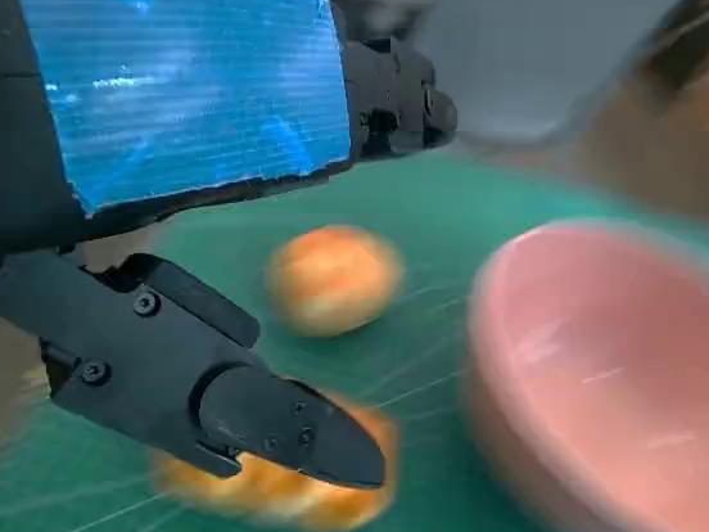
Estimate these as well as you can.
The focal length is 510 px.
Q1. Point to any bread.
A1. x=276, y=485

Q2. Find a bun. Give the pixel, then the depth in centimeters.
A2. x=334, y=279, 30.4cm

